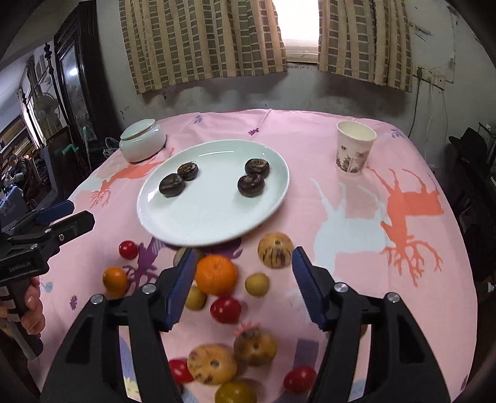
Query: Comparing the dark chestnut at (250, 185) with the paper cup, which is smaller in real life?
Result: the dark chestnut
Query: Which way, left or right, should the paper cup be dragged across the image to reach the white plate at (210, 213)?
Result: left
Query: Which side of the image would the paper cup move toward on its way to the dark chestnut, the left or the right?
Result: left
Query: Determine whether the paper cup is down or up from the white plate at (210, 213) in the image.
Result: up
